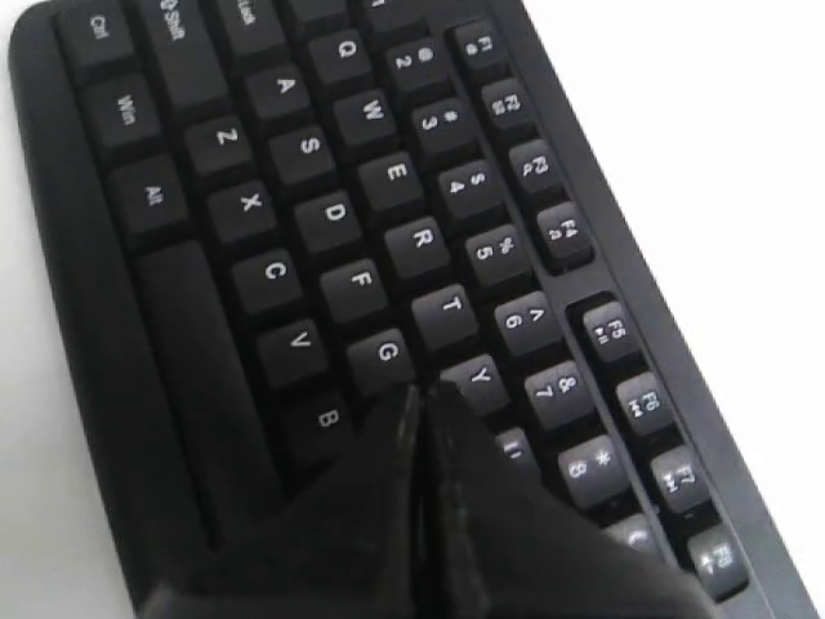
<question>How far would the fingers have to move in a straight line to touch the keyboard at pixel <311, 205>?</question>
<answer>approximately 7.1 cm</answer>
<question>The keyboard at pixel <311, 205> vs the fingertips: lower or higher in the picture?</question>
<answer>higher</answer>
